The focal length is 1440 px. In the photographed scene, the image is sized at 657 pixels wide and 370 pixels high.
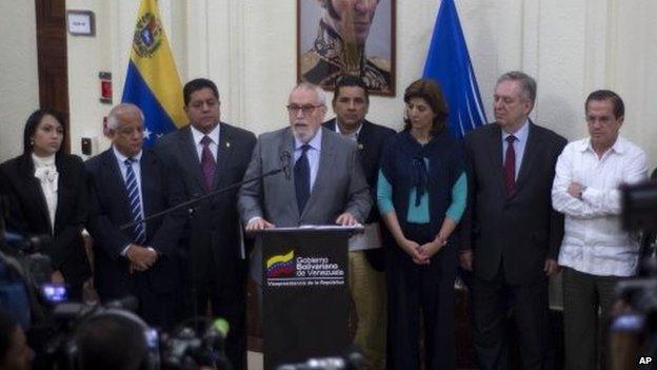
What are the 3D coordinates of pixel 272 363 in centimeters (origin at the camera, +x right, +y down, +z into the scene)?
(-30, 94, 766)

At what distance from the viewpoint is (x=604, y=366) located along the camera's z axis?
818cm

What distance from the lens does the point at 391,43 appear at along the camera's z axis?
9086 mm

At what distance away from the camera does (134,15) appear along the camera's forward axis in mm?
10172

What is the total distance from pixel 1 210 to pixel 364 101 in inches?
94.0

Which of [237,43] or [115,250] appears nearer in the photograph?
[115,250]

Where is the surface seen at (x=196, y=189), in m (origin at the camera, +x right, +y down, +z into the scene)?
(-0.75, 0.02, 8.24)

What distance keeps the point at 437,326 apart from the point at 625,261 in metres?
1.14

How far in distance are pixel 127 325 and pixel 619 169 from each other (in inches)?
160

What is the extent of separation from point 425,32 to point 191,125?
163 cm

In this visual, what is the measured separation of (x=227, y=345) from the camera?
8.38 metres

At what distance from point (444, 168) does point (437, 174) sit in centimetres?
5

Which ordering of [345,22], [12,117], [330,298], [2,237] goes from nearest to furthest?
[2,237], [330,298], [345,22], [12,117]

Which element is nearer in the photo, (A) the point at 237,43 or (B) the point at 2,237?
(B) the point at 2,237

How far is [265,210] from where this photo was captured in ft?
26.5

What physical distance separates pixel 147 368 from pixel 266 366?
3399mm

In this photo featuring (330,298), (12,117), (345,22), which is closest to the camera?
(330,298)

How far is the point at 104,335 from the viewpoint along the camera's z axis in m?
4.31

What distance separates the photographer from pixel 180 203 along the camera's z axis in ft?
26.6

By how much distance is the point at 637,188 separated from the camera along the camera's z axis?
3.73m

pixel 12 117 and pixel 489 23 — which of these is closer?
pixel 489 23

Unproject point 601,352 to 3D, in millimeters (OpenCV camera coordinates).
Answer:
(1548, 948, 8180)

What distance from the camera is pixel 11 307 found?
6062mm
